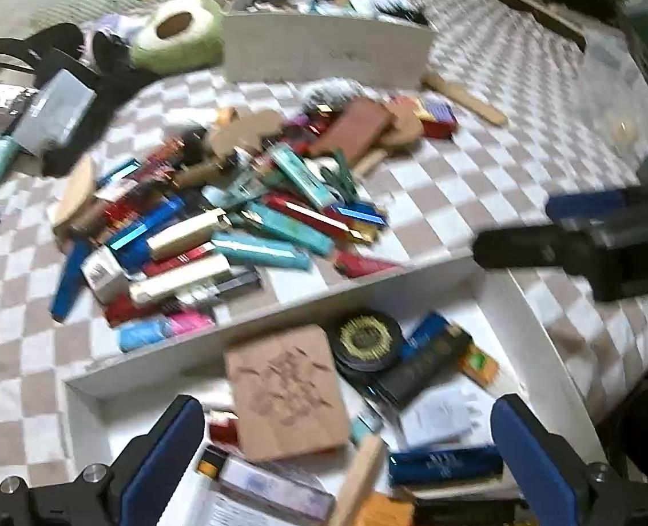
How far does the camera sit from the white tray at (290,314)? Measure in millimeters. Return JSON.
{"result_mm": 207}
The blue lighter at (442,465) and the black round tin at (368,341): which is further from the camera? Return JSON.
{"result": "black round tin"}
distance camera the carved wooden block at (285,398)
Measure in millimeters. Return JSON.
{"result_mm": 187}
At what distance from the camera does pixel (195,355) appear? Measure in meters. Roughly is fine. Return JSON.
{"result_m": 0.20}
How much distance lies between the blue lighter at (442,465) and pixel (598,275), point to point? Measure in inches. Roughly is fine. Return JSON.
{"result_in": 6}
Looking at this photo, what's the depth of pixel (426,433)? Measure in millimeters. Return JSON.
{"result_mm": 186}
